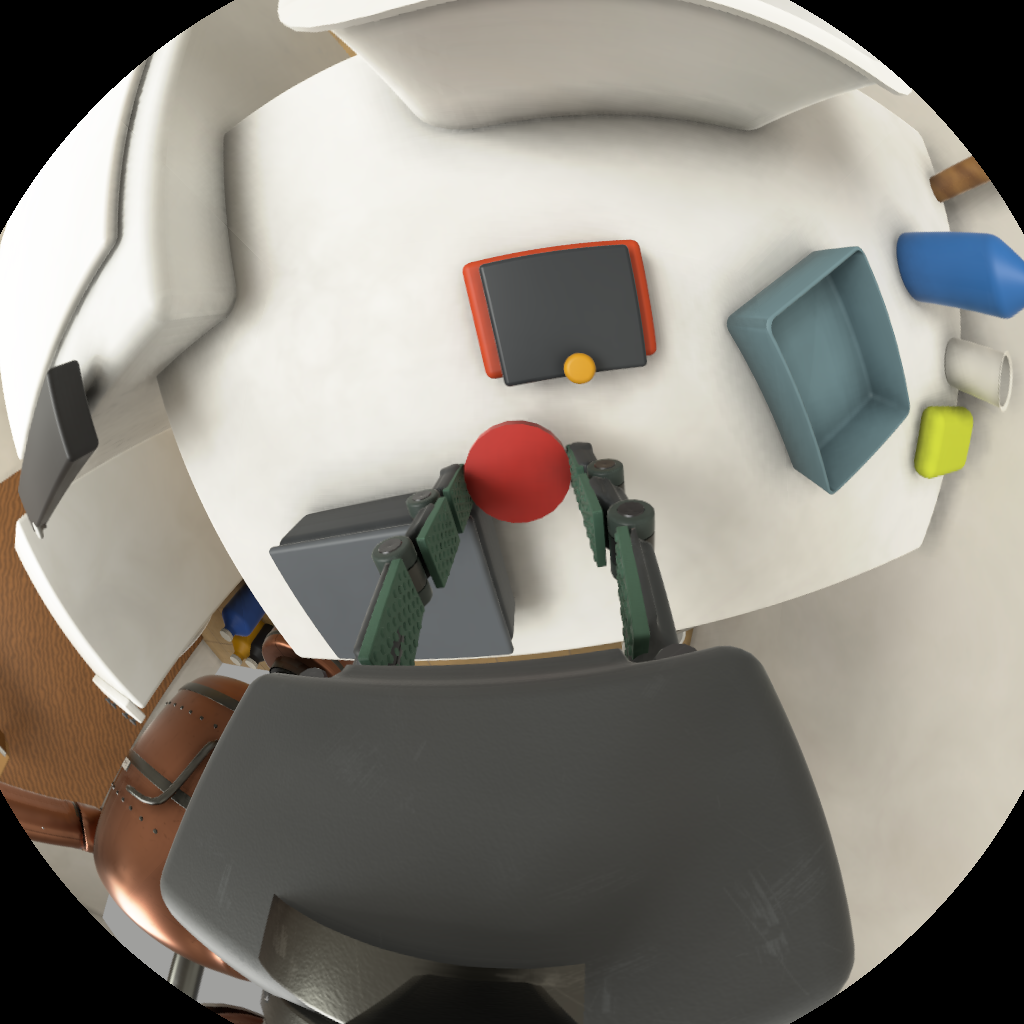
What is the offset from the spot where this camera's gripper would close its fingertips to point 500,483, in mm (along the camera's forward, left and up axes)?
(13, 9, 5)

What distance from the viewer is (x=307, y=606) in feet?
0.768

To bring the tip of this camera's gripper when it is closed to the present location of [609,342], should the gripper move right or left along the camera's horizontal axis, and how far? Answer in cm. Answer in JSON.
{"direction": "right", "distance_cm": 4.9}

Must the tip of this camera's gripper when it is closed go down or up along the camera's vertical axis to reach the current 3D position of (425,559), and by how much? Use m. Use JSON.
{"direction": "down", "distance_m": 0.028}

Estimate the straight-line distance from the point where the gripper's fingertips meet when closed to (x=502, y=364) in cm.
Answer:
6.8

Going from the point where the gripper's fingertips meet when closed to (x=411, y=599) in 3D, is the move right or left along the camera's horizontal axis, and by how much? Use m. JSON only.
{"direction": "left", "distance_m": 0.037}

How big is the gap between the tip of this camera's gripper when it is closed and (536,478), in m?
0.016

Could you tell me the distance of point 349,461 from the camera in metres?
0.239

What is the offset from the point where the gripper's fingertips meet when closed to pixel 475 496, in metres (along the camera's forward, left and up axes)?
(0.018, 0.022, -0.002)

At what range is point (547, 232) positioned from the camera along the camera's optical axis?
0.162 m

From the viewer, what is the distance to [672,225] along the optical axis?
151 mm

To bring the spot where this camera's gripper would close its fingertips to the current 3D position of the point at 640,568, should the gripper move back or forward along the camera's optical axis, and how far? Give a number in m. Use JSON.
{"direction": "back", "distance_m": 0.085}

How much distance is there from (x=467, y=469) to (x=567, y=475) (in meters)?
0.052

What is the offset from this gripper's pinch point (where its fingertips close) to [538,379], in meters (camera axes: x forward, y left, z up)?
(0.008, -0.012, 0.060)

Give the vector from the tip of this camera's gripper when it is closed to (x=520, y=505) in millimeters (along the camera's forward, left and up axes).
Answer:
(19, -2, -7)

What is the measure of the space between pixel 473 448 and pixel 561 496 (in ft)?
0.173

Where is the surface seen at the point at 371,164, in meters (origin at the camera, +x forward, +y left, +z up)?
(0.134, 0.092, 0.226)

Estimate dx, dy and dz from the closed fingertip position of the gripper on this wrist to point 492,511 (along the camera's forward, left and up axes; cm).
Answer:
(2.1, 1.3, -1.0)

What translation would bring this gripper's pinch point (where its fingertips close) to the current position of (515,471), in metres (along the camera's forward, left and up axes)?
(0.010, 0.001, 0.011)

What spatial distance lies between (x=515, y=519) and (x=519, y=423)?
0.176 feet
